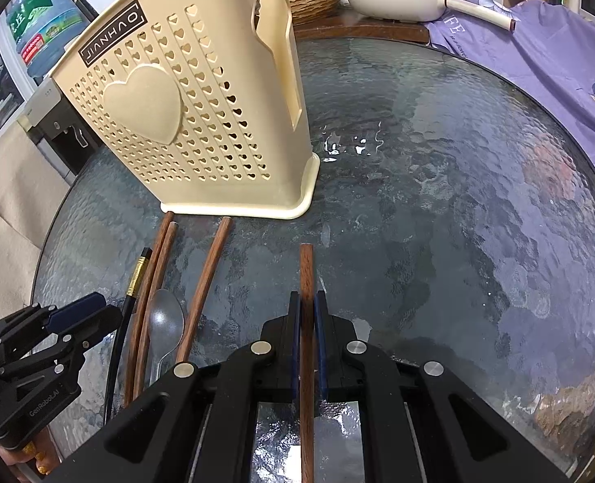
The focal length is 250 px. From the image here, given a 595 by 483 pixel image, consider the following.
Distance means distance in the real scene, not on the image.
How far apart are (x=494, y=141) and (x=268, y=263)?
0.736ft

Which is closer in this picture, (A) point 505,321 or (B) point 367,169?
(A) point 505,321

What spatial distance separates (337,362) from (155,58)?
13.4cm

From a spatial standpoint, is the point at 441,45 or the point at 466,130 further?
the point at 441,45

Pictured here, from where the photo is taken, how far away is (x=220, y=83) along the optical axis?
83 millimetres

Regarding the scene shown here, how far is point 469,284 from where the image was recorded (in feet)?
0.38

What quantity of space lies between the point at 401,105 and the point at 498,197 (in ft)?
0.44

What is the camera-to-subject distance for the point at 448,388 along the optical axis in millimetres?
54

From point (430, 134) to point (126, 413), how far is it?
255mm

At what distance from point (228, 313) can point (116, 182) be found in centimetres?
25.2

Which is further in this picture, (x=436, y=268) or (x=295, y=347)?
(x=436, y=268)

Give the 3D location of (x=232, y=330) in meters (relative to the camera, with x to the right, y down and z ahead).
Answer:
(-0.038, 0.051, 0.135)

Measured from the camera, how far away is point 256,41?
0.229ft

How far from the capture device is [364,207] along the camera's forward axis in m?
0.16

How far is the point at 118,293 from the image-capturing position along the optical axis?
16.6cm

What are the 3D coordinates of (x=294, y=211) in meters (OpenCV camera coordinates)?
(-0.002, -0.019, 0.160)

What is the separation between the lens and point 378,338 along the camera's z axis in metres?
0.12

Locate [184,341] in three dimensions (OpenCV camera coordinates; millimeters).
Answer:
(-67, 59, 130)

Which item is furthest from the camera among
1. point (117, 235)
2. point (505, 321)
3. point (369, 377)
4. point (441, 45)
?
point (441, 45)

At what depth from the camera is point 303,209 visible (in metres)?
0.16

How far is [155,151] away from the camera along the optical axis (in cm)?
12.8

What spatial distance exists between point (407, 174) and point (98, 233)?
30.7 cm

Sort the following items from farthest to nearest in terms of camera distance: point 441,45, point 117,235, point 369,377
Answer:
point 441,45
point 117,235
point 369,377
